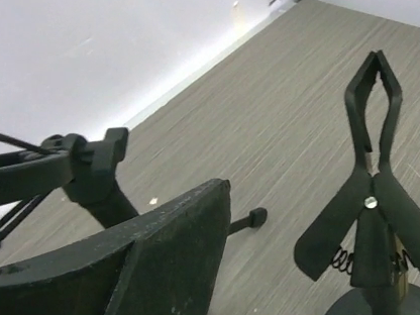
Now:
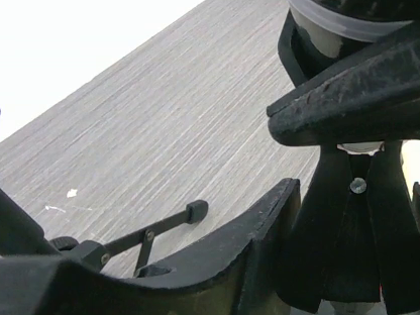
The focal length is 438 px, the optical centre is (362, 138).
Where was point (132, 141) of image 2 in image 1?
[202, 157]
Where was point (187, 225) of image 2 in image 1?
[250, 229]
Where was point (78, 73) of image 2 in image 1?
[155, 98]
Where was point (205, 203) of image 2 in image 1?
[265, 210]
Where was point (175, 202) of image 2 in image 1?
[239, 209]
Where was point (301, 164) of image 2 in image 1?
[345, 177]
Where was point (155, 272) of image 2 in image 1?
on the gripper
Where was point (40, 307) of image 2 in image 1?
on the gripper
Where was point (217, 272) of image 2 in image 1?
on the gripper
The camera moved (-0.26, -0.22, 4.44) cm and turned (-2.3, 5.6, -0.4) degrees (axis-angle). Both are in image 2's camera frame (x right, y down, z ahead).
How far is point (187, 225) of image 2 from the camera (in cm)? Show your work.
Match in image 1: (250, 229)
Lens distortion: small
With the camera's turn undone = (250, 229) rotated by (2.3, -5.6, 0.4) degrees = (204, 212)
Parallax in x = 204 - 187 = 17 px
Pixels from centre = 204 - 362 = -158 px
Depth = (focal length * move right - pixels from centre * move ahead) / parallax = (438 * (-0.26) - (-158) * 4.44) / 17 = (-113.88 - (-701.52)) / 17 = 587.64 / 17 = 34.6 cm
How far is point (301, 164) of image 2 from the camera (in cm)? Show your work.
Match in image 1: (345, 177)
Lens distortion: small
With the camera's turn undone = (345, 177) rotated by (2.3, -5.6, 0.4) degrees = (302, 159)
Parallax in y = 159 - 164 = -5 px, too small to triangulate
Estimated depth ≈ 38.5 cm
